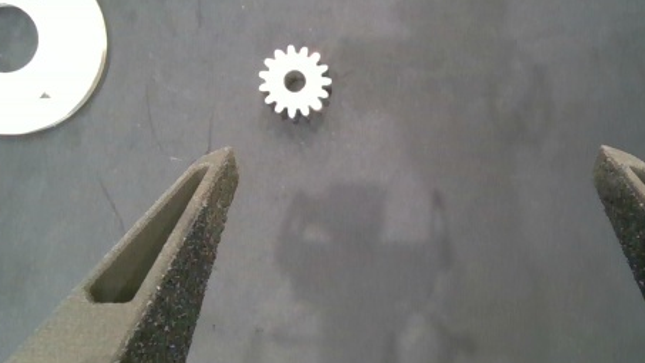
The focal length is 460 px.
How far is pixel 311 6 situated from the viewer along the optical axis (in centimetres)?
35.5

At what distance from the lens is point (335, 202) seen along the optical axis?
1.169ft

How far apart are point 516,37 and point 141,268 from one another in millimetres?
339

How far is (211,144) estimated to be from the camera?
35.9cm

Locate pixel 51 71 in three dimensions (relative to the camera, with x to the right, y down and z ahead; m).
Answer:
(-0.195, -0.080, 0.358)

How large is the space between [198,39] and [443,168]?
0.210 m

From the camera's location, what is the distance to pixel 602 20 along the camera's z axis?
34.3 cm

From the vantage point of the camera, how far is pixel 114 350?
73mm

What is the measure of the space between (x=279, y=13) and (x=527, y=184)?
23.2 centimetres

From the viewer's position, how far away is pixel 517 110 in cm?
34.7

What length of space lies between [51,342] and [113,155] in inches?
12.39

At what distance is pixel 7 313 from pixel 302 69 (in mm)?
287

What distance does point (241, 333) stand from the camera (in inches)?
14.23

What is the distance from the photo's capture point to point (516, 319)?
0.350m

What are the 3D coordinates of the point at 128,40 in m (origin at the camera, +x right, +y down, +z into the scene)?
(-0.144, -0.106, 0.363)

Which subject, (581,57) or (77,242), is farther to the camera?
(77,242)

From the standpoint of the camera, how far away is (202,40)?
1.180 ft

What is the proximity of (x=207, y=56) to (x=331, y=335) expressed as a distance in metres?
0.233

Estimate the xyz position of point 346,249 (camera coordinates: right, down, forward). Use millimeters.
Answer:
(19, 53, 356)
